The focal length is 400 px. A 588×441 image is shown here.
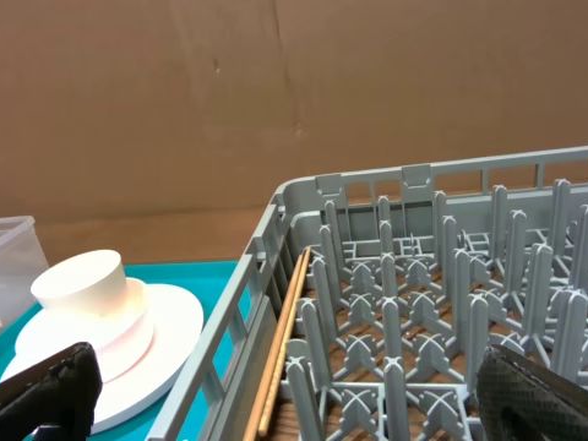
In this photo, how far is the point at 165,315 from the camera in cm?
40.2

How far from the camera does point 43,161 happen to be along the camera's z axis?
2.453 feet

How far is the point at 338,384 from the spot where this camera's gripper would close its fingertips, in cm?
22.1

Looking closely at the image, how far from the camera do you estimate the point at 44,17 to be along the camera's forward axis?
61.5cm

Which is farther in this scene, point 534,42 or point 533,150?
point 533,150

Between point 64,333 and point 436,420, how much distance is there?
12.05 inches

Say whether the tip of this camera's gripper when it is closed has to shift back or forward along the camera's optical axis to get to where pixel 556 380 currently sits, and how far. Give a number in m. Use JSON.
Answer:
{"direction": "back", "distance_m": 0.021}

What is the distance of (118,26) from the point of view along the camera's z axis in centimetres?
59.3

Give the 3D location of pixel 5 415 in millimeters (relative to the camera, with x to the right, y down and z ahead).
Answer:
(-47, 32, 64)

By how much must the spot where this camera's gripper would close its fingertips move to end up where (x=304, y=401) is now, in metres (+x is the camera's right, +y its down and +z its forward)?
(0.008, 0.069, 0.132)

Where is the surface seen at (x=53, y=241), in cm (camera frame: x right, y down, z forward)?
(-44.0, 3.9, 71.4)

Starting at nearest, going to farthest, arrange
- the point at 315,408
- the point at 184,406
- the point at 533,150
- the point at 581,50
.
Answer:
1. the point at 184,406
2. the point at 315,408
3. the point at 581,50
4. the point at 533,150

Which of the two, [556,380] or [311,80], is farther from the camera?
[311,80]

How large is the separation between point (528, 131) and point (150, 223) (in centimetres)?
60.9

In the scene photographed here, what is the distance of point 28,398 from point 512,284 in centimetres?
37.2

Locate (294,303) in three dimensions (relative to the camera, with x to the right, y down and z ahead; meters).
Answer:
(0.000, 0.078, 0.375)

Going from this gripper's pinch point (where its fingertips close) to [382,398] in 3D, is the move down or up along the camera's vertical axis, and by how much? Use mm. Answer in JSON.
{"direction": "down", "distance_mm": 89}

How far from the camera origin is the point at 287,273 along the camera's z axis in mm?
423

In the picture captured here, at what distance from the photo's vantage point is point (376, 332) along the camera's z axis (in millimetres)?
344

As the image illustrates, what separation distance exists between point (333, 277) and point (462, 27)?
0.360m

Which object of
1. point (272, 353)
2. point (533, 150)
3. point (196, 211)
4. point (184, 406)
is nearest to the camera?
point (184, 406)

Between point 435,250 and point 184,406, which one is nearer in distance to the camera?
point 184,406

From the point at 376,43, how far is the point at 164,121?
0.352m

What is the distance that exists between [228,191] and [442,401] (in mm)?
506

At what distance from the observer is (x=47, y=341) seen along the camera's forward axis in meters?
0.346

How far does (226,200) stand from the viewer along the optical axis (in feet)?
2.261

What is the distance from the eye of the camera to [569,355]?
24.3 centimetres
